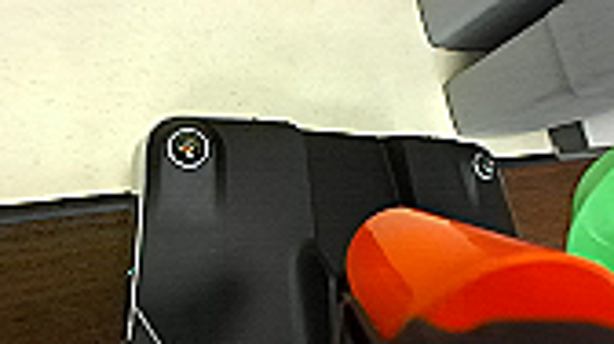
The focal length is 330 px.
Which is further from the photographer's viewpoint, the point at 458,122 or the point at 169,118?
the point at 458,122

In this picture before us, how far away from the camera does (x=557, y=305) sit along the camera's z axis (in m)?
0.100

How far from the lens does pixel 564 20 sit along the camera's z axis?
2.652ft

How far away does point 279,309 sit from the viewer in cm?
42.2

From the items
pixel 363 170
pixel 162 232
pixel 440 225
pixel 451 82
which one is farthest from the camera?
pixel 451 82

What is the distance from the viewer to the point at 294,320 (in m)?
0.421

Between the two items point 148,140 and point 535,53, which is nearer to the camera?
point 148,140

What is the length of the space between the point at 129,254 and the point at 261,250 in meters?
0.183

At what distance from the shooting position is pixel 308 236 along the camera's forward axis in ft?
1.528

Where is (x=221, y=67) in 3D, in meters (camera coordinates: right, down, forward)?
(-0.183, -0.223, 0.708)

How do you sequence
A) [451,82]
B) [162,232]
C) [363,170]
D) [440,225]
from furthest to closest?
[451,82] → [363,170] → [162,232] → [440,225]

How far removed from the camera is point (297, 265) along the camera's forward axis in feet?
1.460

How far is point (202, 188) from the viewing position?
17.37 inches

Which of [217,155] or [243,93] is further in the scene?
[243,93]

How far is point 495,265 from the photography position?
0.102m

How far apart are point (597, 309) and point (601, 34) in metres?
0.922

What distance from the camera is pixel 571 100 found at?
70.4 centimetres

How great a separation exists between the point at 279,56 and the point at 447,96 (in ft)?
1.384

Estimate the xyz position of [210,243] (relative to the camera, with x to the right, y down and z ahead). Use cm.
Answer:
(-12.4, 9.1, 42.4)

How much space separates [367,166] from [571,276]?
0.510 meters

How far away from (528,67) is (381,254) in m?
0.800

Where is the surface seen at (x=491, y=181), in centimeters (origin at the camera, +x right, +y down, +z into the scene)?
(36.8, 1.8, 66.0)

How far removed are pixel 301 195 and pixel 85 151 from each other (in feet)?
1.082
